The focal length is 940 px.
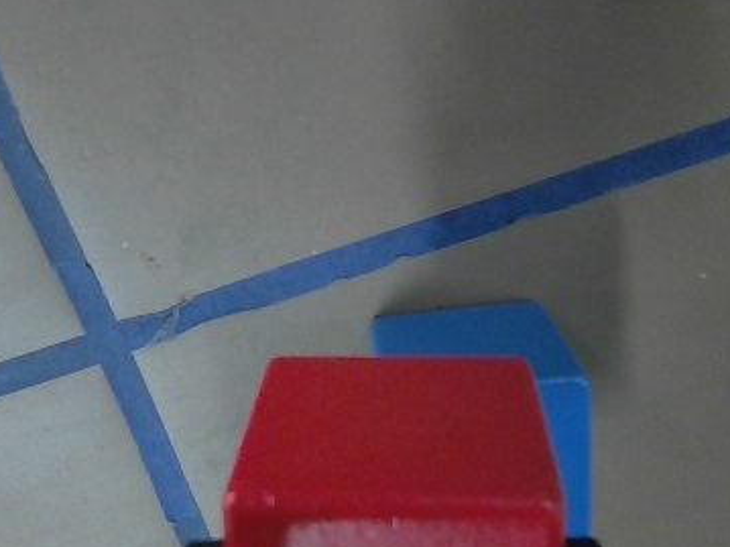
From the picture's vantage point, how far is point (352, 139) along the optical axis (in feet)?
0.822

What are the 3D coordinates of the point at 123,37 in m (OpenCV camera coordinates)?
(-0.062, -0.061, 0.238)

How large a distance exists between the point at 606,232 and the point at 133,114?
0.133 meters

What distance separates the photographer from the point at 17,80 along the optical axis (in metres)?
0.240

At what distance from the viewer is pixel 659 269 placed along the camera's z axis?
26.8 centimetres

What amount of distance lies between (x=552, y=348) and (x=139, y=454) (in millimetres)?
127

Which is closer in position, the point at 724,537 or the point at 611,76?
the point at 611,76

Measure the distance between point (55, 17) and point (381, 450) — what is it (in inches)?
6.00

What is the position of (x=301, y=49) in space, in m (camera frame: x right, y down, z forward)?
(-0.016, -0.058, 0.242)

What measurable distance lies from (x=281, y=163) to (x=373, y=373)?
0.323 feet

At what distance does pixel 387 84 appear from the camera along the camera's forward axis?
0.807 feet

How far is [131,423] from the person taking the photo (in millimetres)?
277

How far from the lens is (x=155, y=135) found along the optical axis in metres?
0.247

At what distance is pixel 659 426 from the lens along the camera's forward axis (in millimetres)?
286

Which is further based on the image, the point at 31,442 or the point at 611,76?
the point at 31,442

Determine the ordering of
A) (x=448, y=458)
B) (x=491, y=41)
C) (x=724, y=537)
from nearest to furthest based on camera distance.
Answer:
(x=448, y=458)
(x=491, y=41)
(x=724, y=537)

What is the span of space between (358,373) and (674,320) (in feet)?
0.454

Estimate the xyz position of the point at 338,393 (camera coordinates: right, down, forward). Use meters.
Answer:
(-0.005, 0.021, 0.163)

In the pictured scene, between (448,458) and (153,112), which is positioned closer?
(448,458)

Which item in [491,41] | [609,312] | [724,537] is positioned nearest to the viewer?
[491,41]

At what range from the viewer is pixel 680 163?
25.8 cm

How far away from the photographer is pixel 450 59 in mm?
245

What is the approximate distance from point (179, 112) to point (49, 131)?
0.115 ft
